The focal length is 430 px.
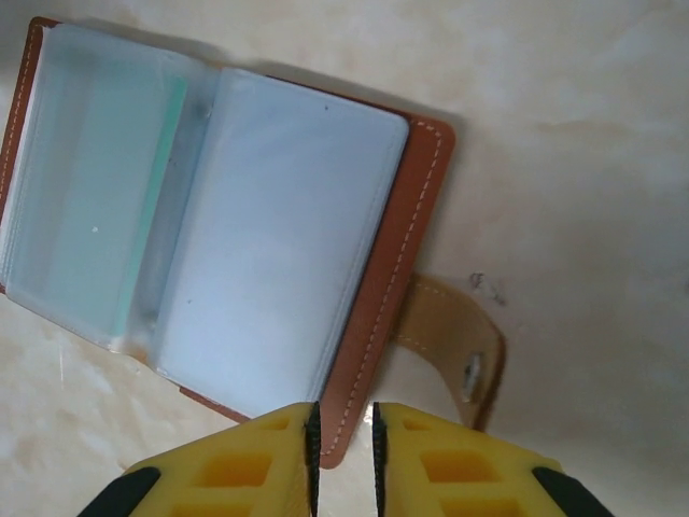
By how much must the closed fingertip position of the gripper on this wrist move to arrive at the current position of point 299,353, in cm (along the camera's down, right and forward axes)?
(-1.0, -1.3, 2.7)

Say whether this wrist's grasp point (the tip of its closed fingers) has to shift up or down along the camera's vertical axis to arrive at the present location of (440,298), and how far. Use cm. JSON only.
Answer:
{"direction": "up", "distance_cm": 2.5}

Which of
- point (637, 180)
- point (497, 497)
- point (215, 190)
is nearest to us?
point (497, 497)

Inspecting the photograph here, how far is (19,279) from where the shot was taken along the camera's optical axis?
151mm

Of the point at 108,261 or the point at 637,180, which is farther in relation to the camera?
the point at 108,261

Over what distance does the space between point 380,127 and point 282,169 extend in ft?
0.098

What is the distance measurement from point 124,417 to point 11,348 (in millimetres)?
61

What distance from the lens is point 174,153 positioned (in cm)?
13.0

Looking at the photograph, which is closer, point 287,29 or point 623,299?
point 623,299

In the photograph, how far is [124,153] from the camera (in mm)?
135

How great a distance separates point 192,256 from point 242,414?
0.050m

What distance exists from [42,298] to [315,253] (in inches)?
4.08

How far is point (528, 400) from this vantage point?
114mm

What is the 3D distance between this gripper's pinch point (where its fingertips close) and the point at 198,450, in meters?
0.034

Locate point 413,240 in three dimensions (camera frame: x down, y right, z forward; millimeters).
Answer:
(-6, 18, 113)

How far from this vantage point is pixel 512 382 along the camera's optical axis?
0.377 ft

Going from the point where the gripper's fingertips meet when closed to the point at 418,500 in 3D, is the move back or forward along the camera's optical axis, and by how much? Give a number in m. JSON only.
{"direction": "back", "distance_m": 0.037}

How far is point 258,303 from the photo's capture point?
0.124m

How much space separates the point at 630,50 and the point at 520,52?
0.025m

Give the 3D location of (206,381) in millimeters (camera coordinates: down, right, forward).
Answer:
(37, -43, 130)

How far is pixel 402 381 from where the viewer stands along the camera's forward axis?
0.407ft

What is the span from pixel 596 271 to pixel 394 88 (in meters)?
0.073

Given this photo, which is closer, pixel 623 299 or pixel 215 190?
pixel 623 299

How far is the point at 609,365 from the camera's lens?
10.8cm

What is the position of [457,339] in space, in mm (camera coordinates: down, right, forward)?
(22, 31, 119)

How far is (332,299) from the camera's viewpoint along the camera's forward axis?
117 millimetres

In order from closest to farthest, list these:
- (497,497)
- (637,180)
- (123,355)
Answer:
(497,497)
(637,180)
(123,355)
